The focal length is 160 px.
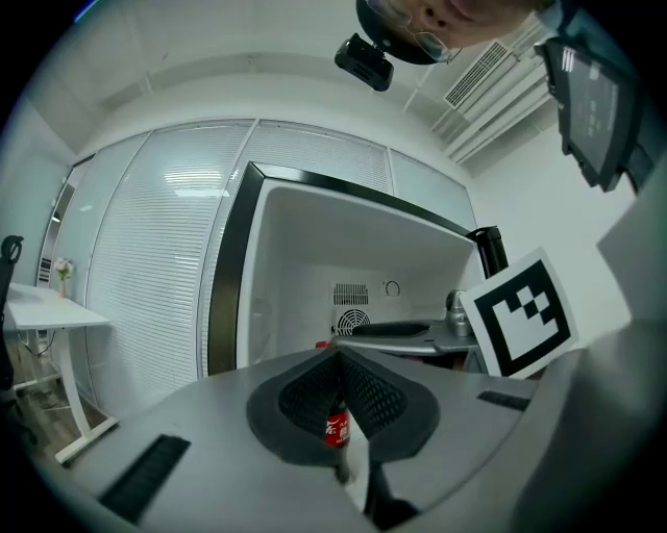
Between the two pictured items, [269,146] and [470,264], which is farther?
[269,146]

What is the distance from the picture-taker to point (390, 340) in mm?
117

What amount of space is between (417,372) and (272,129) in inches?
51.32

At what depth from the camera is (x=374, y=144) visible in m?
1.001

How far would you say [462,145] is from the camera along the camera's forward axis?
106.5 centimetres

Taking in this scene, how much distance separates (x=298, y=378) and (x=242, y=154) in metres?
1.096

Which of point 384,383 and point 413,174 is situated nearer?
point 384,383

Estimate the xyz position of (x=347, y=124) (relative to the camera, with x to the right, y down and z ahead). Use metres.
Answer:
(0.087, -1.106, 0.982)

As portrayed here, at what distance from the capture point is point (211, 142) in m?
0.670

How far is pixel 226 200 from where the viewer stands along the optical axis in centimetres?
58.2

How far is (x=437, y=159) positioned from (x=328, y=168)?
3.761ft

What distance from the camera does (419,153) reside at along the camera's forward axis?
44.30 inches

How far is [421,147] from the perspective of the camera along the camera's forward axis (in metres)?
1.161

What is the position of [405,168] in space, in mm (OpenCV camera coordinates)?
(536, -755, 1044)

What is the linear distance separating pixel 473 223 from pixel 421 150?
2.748 ft

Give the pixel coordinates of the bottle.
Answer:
(336, 428)

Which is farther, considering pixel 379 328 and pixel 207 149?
pixel 207 149

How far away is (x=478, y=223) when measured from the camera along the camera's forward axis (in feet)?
3.849
